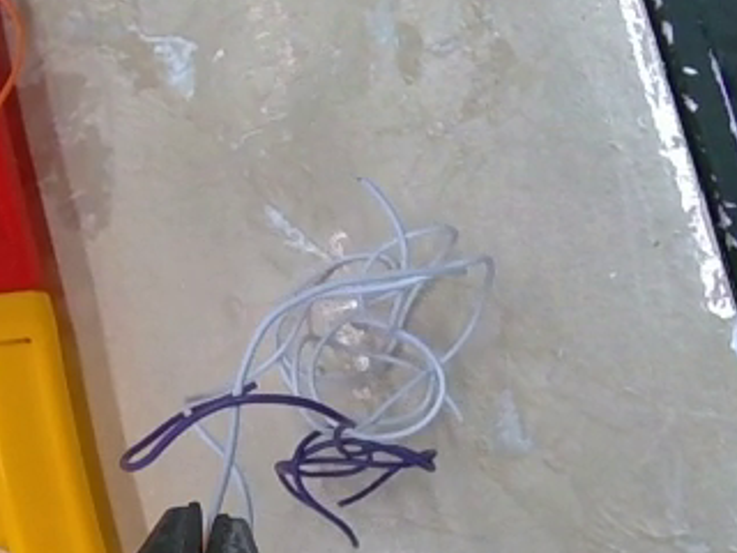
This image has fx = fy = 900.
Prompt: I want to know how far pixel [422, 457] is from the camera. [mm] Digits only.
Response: 278

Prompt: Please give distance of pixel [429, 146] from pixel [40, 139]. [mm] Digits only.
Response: 137

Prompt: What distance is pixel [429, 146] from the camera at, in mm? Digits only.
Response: 287

